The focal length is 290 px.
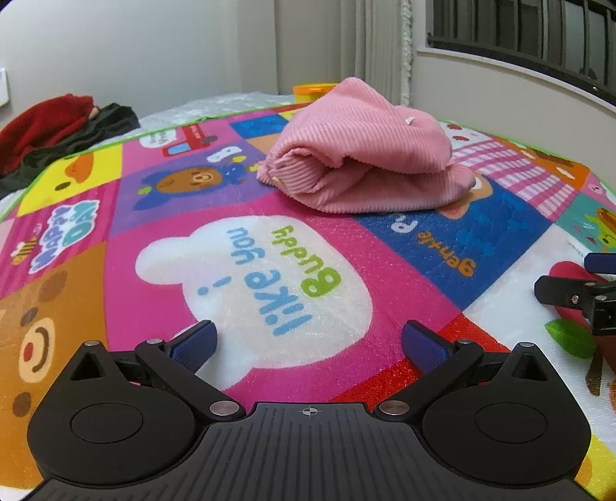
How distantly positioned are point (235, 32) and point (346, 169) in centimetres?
131.0

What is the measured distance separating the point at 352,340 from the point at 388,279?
0.167 feet

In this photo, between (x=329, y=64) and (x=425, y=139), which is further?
(x=329, y=64)

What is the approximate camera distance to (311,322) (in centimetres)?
15.4

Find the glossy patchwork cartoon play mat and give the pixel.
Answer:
[246, 270]

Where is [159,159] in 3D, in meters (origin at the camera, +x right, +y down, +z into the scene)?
(-0.226, -0.145, 0.379)

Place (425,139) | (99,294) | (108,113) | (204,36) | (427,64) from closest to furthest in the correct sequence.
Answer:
(99,294) → (425,139) → (108,113) → (204,36) → (427,64)

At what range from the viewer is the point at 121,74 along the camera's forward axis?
0.837m

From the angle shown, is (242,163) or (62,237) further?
(242,163)

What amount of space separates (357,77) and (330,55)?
0.227 m

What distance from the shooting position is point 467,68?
103.6 cm

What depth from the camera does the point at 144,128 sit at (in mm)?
686

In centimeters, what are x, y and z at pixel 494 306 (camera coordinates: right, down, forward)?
(11.7, 3.3, 15.3)

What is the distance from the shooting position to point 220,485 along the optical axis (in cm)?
3.7

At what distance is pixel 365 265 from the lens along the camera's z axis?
0.187m

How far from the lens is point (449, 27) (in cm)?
105.2

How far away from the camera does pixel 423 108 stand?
4.367ft

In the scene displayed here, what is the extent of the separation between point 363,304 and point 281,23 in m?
1.596
